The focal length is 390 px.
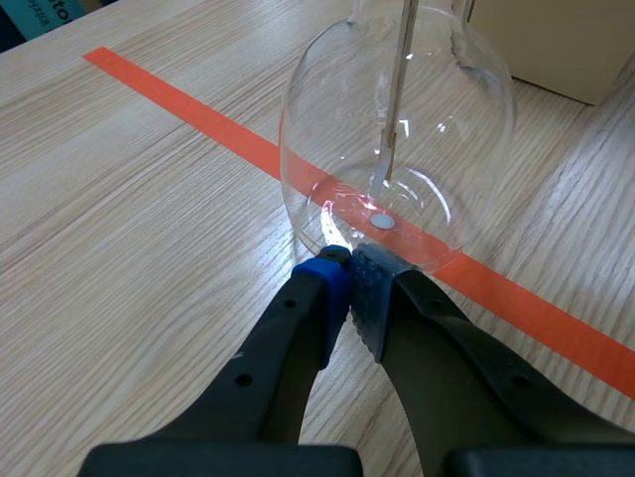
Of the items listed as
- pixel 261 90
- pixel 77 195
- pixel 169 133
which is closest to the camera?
pixel 77 195

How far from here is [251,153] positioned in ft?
0.763

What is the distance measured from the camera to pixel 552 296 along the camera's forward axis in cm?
17.3

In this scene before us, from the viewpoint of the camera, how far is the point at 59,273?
0.192 metres

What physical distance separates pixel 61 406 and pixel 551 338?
204 mm

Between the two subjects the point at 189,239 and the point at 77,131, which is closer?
the point at 189,239

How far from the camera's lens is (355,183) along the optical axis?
0.713ft

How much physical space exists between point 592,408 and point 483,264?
2.75 inches

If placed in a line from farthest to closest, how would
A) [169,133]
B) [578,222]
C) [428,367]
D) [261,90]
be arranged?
[261,90] → [169,133] → [578,222] → [428,367]

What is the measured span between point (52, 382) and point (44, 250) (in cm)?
7.3

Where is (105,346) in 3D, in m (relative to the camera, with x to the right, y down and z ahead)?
(-0.094, 0.044, 0.170)

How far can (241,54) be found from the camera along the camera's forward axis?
0.965 feet

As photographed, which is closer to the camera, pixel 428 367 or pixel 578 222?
pixel 428 367

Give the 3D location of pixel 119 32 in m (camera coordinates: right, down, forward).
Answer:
(-0.169, -0.180, 0.323)

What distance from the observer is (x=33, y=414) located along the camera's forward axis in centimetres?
15.5

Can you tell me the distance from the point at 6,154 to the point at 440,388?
287mm

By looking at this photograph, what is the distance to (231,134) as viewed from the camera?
243 millimetres

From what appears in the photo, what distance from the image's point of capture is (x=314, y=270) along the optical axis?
12.5 centimetres

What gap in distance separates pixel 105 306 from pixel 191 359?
52 millimetres

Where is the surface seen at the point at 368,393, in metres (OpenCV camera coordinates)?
(0.019, 0.058, 0.153)

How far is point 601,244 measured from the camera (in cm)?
18.7

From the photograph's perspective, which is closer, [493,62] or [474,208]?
[474,208]

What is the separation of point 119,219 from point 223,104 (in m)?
0.105
